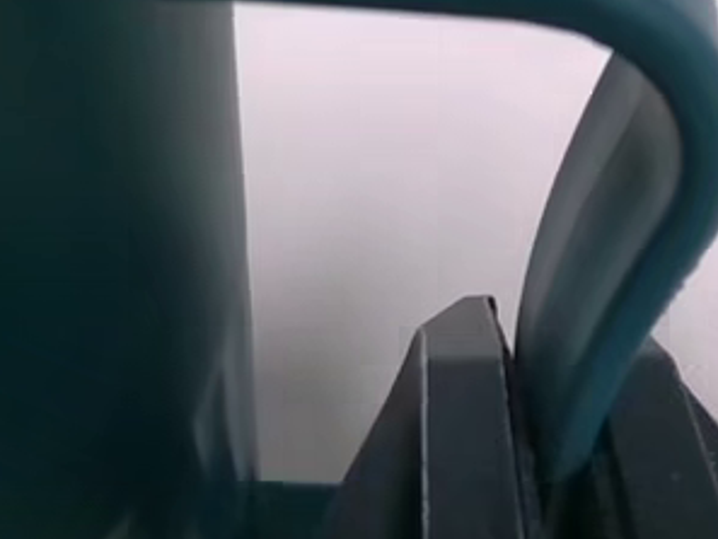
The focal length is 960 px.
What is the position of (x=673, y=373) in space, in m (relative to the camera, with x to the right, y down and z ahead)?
(0.024, 0.008, 0.072)

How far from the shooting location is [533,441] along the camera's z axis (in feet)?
0.229

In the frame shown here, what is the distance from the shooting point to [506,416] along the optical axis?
69mm

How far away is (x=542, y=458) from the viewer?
0.226ft

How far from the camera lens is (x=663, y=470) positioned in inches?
2.52

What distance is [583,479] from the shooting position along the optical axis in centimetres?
6.7

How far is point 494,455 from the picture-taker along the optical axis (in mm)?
65

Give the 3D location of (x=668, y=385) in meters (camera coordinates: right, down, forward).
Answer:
(0.023, 0.009, 0.071)

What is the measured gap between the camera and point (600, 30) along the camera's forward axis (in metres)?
0.057

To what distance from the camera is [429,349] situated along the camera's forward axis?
7.6 cm

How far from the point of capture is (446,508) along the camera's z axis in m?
0.062

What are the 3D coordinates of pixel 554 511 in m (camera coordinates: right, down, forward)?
(0.015, 0.018, 0.070)
